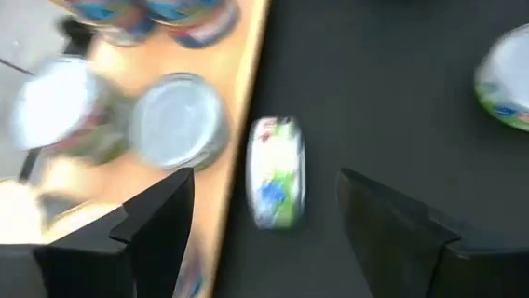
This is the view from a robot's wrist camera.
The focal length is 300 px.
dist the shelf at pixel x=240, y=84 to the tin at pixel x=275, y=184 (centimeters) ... 10.4
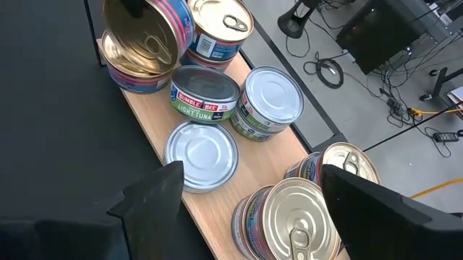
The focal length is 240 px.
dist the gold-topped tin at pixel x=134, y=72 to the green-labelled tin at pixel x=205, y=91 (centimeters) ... 8.2
